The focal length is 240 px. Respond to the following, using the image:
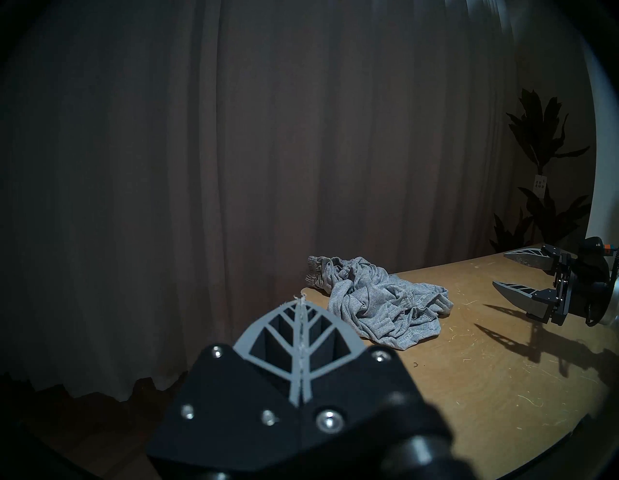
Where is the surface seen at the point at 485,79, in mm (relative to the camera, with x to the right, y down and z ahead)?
(1022, -900, 1085)

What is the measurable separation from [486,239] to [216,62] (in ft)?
5.714

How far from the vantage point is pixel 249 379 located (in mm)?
66

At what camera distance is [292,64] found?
2.647 ft

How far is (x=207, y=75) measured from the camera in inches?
27.22

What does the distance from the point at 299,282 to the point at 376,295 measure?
2.470ft

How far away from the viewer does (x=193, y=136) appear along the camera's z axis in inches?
28.99

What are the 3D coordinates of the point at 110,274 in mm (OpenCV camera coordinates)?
(-699, 129, 764)

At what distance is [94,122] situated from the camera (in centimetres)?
62.0

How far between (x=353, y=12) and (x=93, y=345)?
5.643ft

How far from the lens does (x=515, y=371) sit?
23.7 cm

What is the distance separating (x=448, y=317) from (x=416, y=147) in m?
0.971

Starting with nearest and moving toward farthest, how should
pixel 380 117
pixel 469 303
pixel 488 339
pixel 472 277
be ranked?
pixel 488 339, pixel 469 303, pixel 472 277, pixel 380 117

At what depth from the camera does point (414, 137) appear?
1.068m

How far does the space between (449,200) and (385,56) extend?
0.787 meters

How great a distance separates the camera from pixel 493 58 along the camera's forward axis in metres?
1.077

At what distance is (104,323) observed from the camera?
0.780 m

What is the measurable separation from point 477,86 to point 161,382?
2192mm

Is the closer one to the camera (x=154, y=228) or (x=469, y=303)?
(x=469, y=303)

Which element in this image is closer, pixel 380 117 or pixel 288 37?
pixel 288 37

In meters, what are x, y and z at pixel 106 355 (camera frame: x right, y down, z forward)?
(-0.795, 0.467, 0.794)

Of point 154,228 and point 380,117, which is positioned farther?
point 380,117

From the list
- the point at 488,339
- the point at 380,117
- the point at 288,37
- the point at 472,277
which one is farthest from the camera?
the point at 380,117
